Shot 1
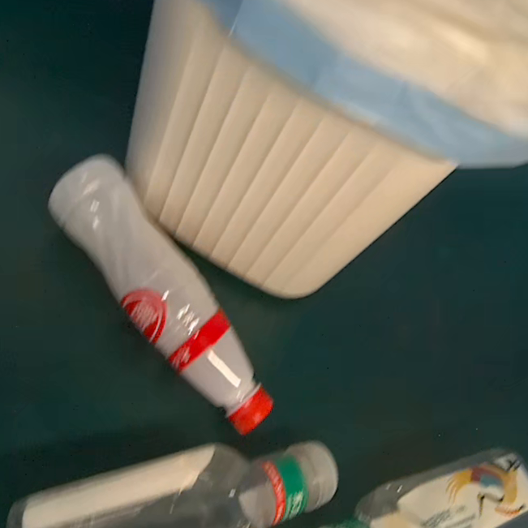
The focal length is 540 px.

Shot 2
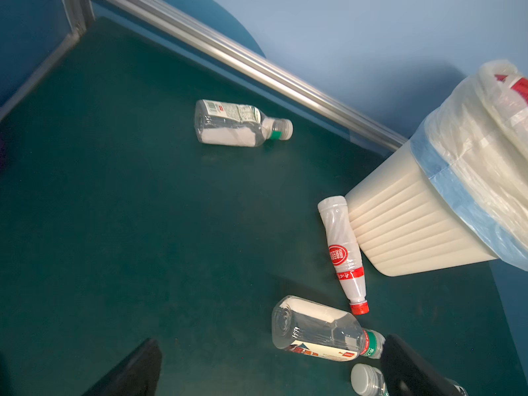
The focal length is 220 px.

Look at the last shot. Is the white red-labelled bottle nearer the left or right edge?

right

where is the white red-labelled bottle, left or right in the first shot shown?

left

